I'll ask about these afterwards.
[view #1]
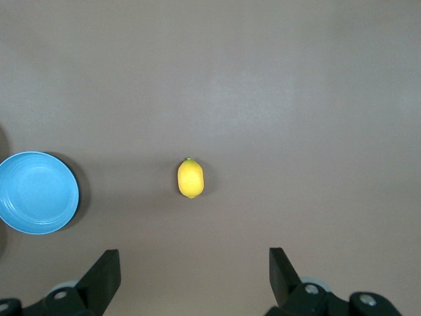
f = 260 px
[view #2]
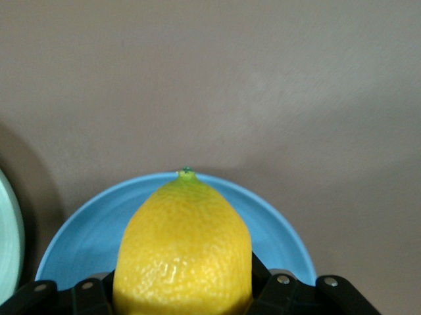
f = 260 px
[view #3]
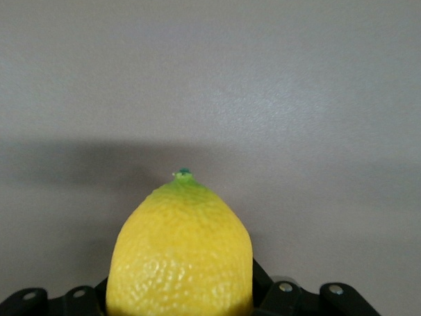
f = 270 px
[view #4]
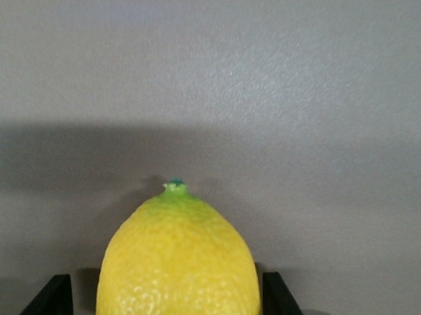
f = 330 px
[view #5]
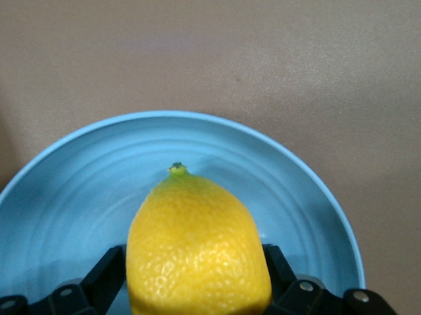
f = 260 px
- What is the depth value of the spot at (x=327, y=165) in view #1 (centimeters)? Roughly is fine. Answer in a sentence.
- The spot at (x=327, y=165) in view #1 has a depth from the camera of 63 cm.
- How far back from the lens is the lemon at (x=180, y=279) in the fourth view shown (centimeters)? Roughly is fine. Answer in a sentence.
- From where the picture was taken, the lemon at (x=180, y=279) in the fourth view shown is about 10 cm away.
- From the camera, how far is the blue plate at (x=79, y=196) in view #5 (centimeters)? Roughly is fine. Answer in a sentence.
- Looking through the camera, the blue plate at (x=79, y=196) in view #5 is about 13 cm away.
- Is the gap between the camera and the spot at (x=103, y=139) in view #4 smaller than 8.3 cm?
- No.
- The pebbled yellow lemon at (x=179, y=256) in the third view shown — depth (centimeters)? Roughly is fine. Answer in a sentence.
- The camera's distance to the pebbled yellow lemon at (x=179, y=256) in the third view shown comes out to 9 cm.
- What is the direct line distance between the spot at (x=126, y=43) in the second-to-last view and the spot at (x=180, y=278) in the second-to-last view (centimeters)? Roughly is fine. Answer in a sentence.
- Between the spot at (x=126, y=43) in the second-to-last view and the spot at (x=180, y=278) in the second-to-last view, the distance is 9 cm.
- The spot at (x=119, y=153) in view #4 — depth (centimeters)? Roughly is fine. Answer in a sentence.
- The photo places the spot at (x=119, y=153) in view #4 at a depth of 14 cm.
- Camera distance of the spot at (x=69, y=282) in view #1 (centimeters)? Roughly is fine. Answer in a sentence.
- The z-distance from the camera to the spot at (x=69, y=282) in view #1 is 64 cm.
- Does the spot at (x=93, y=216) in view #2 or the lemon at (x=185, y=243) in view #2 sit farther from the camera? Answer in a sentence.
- As for the spot at (x=93, y=216) in view #2 and the lemon at (x=185, y=243) in view #2, the farther away is the spot at (x=93, y=216) in view #2.
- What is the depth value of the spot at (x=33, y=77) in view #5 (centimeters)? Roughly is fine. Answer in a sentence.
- Along the camera's viewing axis, the spot at (x=33, y=77) in view #5 is 14 cm out.
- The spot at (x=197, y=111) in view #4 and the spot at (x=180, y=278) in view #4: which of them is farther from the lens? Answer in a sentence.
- Between the spot at (x=197, y=111) in view #4 and the spot at (x=180, y=278) in view #4, the object deeper in the scene is the spot at (x=197, y=111) in view #4.
